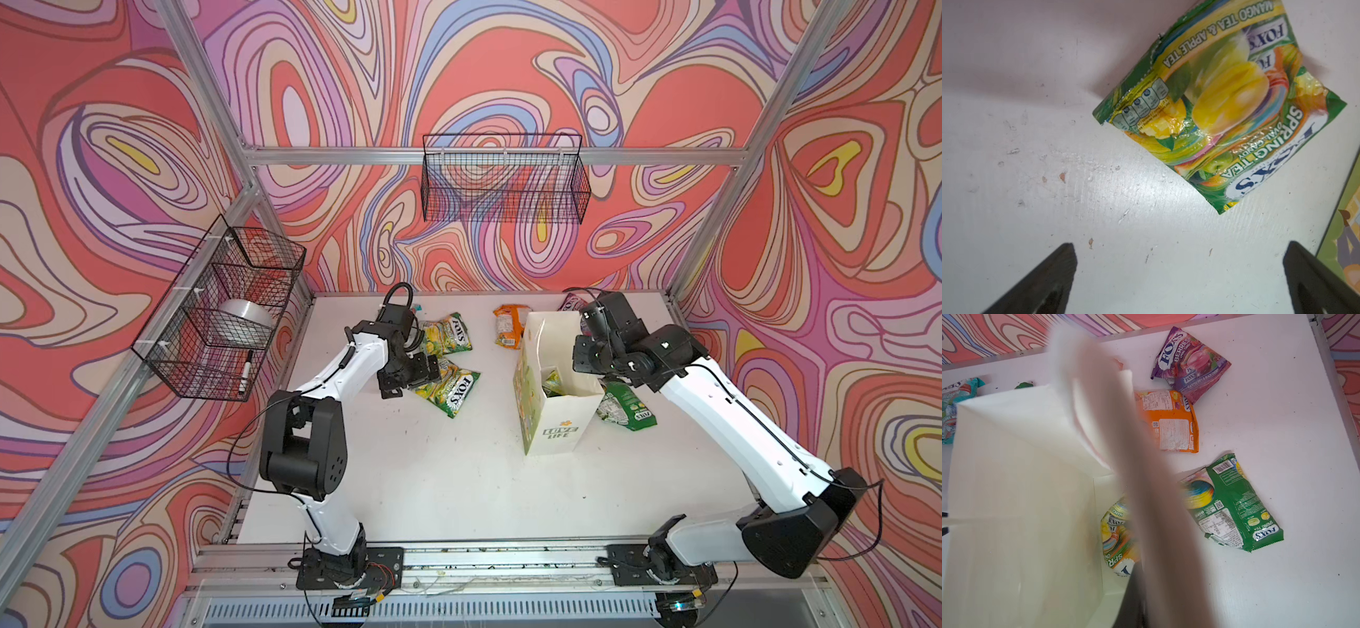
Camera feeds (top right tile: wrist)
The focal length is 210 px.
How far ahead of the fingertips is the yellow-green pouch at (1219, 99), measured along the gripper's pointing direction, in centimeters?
Approx. 6.2 cm
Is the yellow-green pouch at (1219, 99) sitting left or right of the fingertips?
Right
